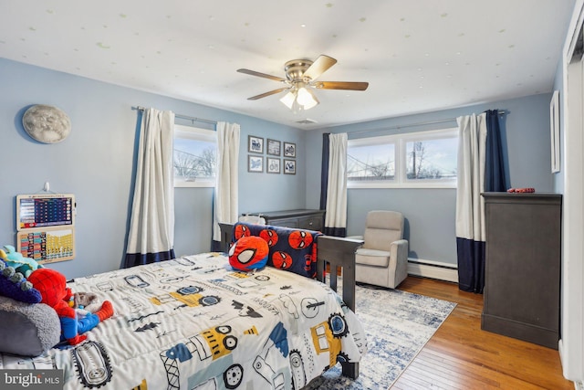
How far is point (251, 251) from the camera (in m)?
2.311
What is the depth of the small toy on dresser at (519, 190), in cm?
271.1
